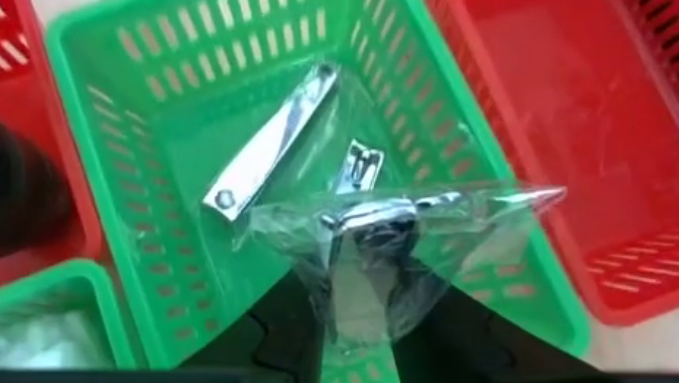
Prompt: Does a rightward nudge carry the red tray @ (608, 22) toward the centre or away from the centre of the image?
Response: away from the centre

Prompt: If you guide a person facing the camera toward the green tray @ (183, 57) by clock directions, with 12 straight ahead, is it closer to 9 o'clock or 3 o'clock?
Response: 3 o'clock

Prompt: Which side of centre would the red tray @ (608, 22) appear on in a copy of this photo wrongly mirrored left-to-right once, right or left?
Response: left

